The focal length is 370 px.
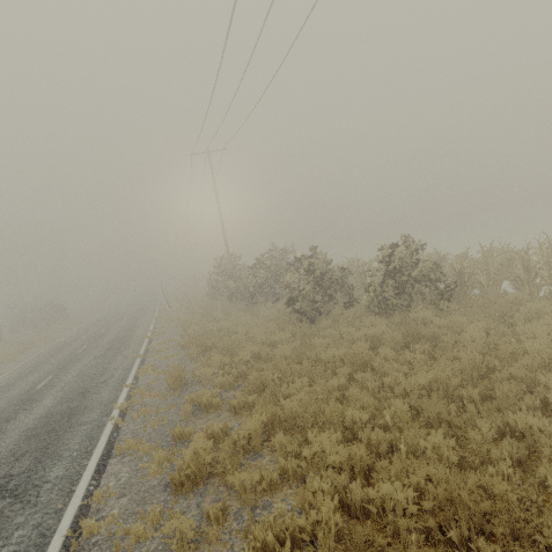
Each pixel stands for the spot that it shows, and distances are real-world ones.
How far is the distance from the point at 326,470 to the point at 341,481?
2.46ft

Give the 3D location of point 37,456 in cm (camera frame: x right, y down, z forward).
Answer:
(-518, 388, 799)

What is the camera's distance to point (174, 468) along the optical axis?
22.8 feet

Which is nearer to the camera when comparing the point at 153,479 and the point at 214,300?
the point at 153,479

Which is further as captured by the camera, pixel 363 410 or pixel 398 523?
pixel 363 410

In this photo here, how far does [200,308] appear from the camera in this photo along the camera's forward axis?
83.4 feet

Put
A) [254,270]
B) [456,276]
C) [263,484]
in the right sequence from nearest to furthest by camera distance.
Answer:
[263,484] → [456,276] → [254,270]

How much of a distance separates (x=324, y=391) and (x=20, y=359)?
23266mm

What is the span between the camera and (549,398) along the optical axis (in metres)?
6.76

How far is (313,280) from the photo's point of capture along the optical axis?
1519 cm

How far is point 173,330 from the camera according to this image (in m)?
21.2

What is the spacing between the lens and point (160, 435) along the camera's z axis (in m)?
8.35

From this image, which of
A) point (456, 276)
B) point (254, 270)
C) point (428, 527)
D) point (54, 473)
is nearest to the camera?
point (428, 527)

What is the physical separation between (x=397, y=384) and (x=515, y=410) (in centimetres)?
239

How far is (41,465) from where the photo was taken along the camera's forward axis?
7566 mm

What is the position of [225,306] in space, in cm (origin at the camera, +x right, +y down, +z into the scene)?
(-347, 193, 2457)

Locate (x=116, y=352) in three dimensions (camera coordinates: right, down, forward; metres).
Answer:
(-7.59, 3.57, 17.27)

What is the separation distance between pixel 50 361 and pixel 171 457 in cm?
1488

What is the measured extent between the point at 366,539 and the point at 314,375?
4.70 metres

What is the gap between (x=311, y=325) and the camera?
1478cm

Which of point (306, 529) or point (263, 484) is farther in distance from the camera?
point (263, 484)
